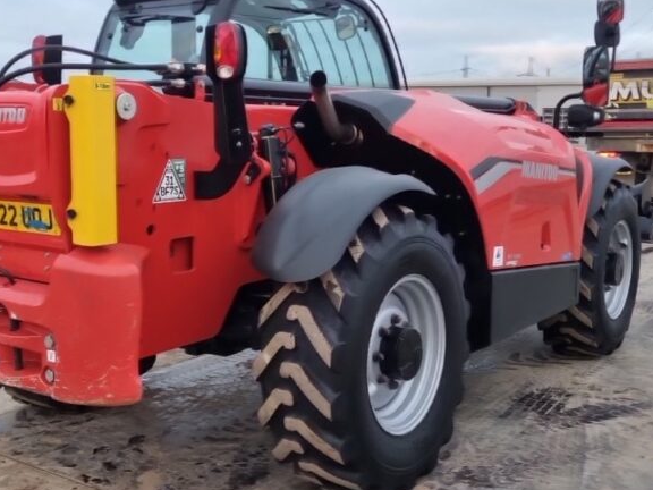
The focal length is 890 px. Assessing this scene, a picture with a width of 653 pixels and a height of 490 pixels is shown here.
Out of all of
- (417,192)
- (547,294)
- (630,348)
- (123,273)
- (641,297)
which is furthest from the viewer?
(641,297)

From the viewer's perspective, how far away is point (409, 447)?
3421 millimetres

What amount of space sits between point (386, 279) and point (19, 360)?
136 centimetres

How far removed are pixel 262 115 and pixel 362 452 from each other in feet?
4.52

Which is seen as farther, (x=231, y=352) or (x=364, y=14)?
(x=364, y=14)

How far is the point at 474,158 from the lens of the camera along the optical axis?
387 cm

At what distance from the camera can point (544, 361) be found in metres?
5.45

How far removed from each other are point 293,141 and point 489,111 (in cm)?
169

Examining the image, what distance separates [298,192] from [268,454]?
125 centimetres

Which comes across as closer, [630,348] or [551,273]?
[551,273]

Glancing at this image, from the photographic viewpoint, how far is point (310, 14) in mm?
4226

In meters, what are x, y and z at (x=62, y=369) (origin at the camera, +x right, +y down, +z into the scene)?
(-0.89, 0.42, 2.96)

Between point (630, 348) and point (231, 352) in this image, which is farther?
point (630, 348)

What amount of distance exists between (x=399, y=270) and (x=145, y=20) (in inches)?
79.9

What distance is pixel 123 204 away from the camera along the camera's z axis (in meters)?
2.95

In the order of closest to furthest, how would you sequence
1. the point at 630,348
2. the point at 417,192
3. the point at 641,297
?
the point at 417,192 → the point at 630,348 → the point at 641,297

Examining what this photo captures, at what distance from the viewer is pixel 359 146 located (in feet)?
12.7

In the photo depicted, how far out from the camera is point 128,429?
4114 millimetres

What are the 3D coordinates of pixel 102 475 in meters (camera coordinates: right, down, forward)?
(-0.91, 0.94, 3.57)

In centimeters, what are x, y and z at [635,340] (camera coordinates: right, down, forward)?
(201, 63, 592)

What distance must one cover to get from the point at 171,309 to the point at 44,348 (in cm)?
46

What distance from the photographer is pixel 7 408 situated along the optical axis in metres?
4.37

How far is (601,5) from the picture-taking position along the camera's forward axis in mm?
4509
